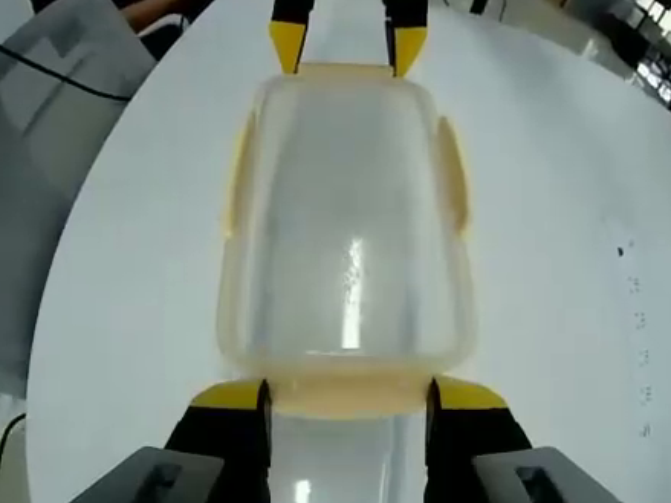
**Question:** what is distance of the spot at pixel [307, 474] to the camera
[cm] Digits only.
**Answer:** 17.8

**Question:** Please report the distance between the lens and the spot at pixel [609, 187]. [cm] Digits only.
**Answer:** 30.1

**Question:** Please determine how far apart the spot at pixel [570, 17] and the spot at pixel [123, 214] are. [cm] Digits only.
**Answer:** 502.5

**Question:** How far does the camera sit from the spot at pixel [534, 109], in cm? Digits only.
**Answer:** 34.3

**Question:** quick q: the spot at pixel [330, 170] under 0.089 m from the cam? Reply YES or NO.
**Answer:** NO

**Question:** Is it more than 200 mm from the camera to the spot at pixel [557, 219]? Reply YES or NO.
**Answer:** YES

